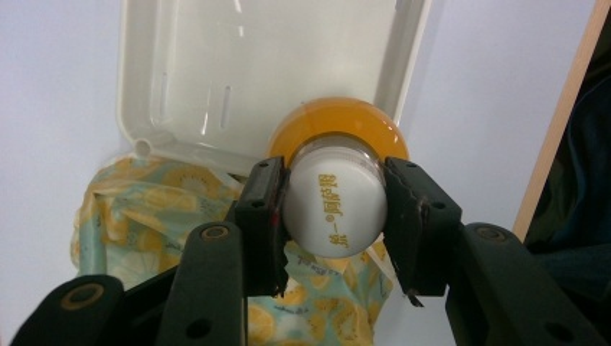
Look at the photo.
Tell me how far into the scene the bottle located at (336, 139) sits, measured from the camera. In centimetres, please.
11.5 centimetres
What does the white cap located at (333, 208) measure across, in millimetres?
30 millimetres
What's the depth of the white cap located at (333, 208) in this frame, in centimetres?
9.2 centimetres
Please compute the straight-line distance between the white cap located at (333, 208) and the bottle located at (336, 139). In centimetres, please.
3.3 centimetres
